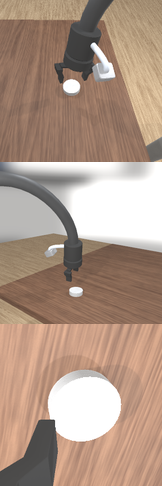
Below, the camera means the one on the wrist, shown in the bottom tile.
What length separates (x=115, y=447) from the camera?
0.776 ft

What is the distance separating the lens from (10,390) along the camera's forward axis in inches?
7.22

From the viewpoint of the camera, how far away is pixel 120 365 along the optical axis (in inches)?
7.64

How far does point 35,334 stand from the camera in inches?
6.57
